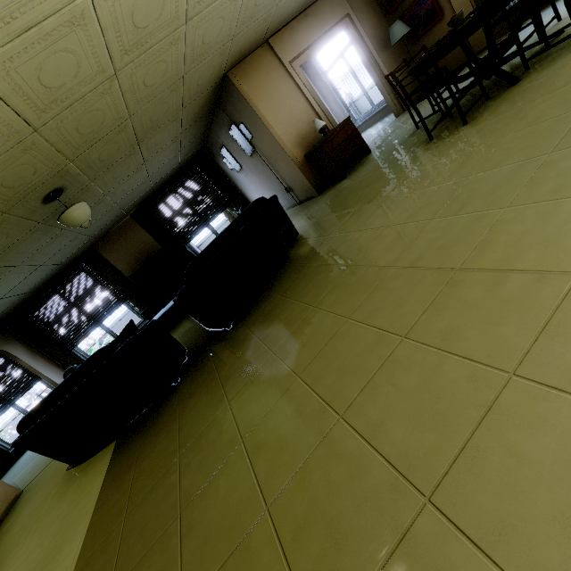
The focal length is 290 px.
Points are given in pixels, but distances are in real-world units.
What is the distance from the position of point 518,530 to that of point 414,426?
38 cm

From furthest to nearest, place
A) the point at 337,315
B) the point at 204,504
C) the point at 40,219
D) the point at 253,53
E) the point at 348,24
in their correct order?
the point at 348,24, the point at 253,53, the point at 40,219, the point at 337,315, the point at 204,504

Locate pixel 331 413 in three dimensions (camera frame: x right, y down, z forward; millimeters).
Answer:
(225, 627, 1397)

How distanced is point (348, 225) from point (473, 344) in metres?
2.37

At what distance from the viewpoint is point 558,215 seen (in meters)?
1.34

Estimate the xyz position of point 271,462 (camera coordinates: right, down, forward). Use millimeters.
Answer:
(-69, 886, 1428)

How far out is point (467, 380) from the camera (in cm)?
106

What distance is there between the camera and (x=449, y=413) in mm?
1023

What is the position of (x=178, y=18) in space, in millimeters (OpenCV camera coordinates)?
(-1145, -2870, 3066)

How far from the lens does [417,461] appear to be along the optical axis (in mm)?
979

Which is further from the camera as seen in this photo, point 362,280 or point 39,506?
point 39,506

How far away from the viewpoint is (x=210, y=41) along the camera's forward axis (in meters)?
3.92

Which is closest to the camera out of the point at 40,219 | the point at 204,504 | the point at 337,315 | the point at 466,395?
the point at 466,395

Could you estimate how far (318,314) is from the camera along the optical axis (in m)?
2.23

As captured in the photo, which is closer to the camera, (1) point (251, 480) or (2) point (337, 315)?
(1) point (251, 480)

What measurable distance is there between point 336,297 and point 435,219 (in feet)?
3.01

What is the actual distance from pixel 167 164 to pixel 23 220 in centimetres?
376

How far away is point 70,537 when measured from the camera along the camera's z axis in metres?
2.30

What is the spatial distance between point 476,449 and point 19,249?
6382 mm

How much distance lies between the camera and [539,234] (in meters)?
1.34

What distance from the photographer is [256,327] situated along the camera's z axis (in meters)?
2.92

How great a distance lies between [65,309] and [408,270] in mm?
9174

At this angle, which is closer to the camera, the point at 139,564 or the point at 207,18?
the point at 139,564
